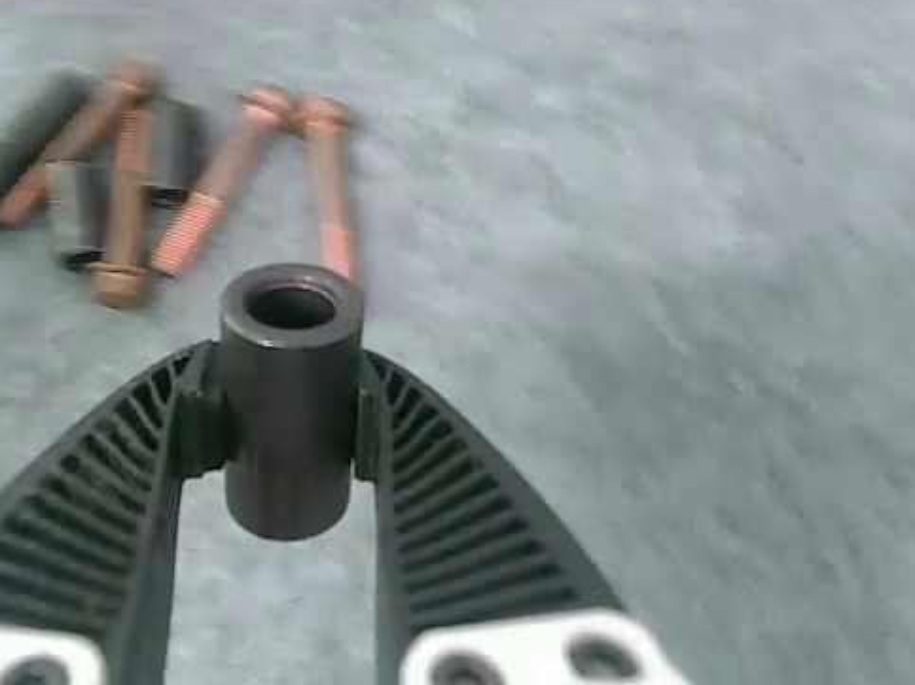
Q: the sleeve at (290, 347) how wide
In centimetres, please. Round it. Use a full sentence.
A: The sleeve at (290, 347) is roughly 2 centimetres across.
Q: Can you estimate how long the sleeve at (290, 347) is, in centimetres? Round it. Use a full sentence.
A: Physically, the sleeve at (290, 347) is about 4 centimetres in length.
